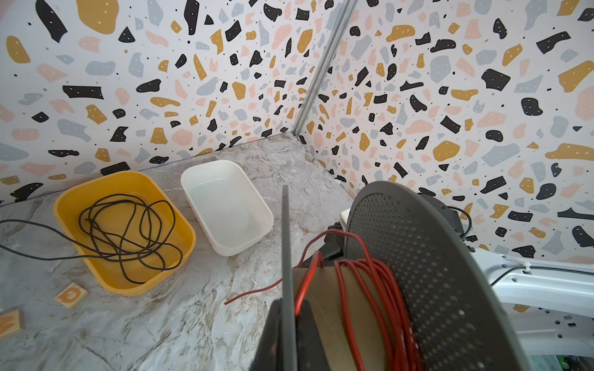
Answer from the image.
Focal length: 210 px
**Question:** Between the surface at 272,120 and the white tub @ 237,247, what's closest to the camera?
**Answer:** The white tub @ 237,247 is closer.

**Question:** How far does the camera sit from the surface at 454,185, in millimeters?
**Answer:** Its depth is about 649 millimeters.

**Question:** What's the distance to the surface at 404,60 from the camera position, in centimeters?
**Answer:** Maybe 62.9 centimeters.

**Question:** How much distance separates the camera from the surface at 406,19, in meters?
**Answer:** 0.592 meters or so.

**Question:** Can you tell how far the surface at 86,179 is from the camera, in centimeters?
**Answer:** Somewhere near 49.6 centimeters.

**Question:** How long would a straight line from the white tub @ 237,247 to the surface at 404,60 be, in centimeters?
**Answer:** The distance is about 69.0 centimeters.

